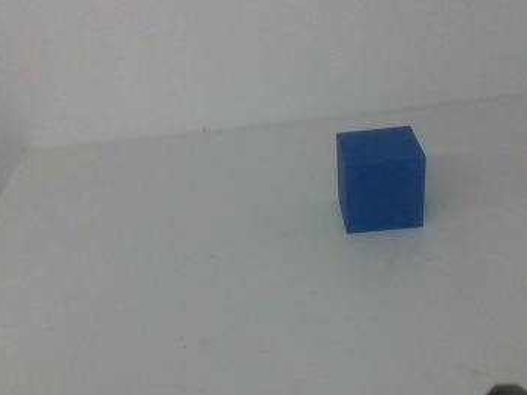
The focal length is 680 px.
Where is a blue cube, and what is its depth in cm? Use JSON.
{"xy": [380, 152], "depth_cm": 42.6}
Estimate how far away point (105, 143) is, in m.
0.63
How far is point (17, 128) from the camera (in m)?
0.62
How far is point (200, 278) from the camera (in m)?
0.43
